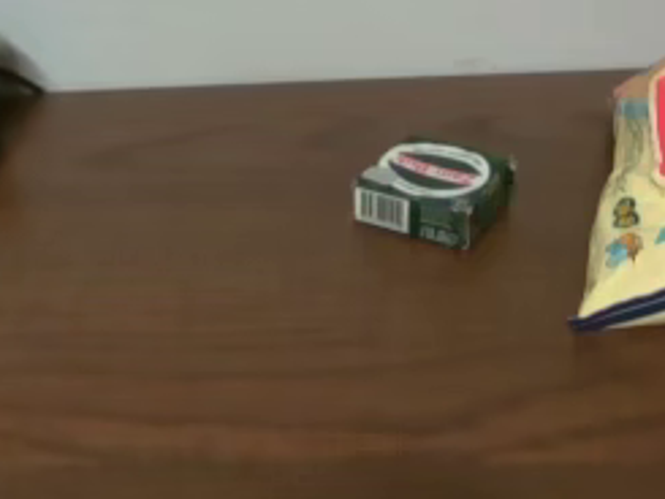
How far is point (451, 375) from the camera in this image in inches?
14.42

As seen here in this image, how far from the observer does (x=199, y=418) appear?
34.4cm

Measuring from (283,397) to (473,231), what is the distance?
13.9 cm

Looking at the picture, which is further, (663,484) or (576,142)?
(576,142)

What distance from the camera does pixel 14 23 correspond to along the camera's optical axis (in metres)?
0.59

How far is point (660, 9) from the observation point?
0.60 m

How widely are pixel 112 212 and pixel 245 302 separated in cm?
11.3

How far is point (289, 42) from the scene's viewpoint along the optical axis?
602 millimetres

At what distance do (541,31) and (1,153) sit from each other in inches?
14.38

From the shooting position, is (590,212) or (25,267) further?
(590,212)

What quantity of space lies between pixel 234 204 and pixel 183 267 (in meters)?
0.06

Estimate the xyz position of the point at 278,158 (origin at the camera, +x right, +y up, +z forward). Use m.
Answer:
(-0.034, 0.055, 0.525)

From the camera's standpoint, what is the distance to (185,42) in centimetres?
59.9

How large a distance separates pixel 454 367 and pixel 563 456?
5.7cm

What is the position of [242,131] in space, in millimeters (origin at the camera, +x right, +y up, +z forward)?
(-58, 75, 554)

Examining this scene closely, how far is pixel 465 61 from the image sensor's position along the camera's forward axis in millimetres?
615

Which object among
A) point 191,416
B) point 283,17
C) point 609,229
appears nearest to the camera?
point 191,416

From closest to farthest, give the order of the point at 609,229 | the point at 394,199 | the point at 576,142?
1. the point at 609,229
2. the point at 394,199
3. the point at 576,142

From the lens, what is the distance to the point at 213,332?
38.9 centimetres

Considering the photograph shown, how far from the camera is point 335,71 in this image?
2.021ft

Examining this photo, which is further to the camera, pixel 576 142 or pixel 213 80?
pixel 213 80

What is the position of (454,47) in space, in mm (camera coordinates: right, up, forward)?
(81, 138, 609)

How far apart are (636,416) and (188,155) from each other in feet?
0.97
